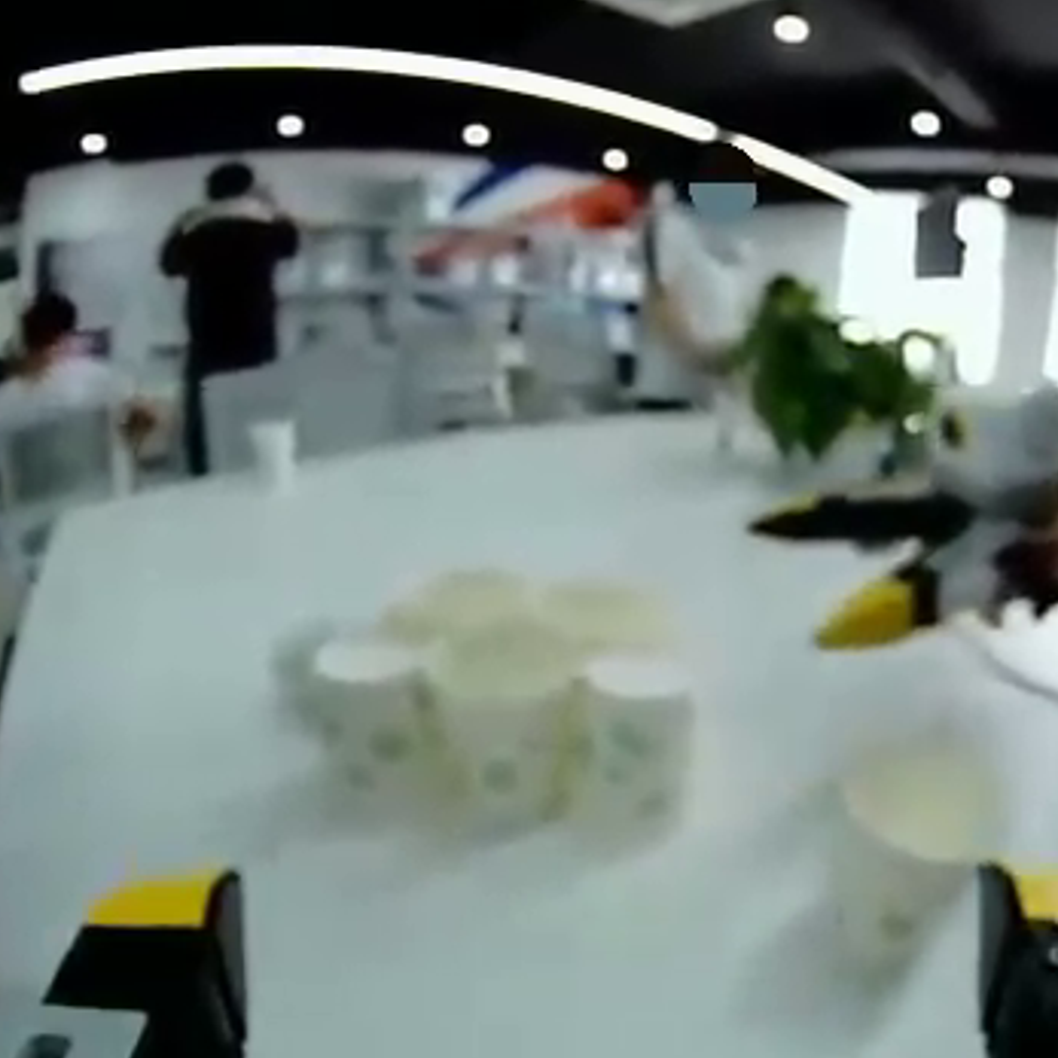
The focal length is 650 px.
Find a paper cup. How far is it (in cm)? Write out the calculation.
Pixel: (632, 736)
Edge pixels: (577, 740), (690, 740)
Span in the image = 690 - 577 = 113 px
Actual span ≈ 5.2 cm
Depth = focal length · actual span / span in the image = 650 · 5.2 / 113 = 29.9 cm
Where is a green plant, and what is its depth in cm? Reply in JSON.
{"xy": [821, 382], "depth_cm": 83.8}
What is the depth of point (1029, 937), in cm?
7.3
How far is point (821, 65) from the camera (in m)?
2.861
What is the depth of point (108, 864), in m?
0.247
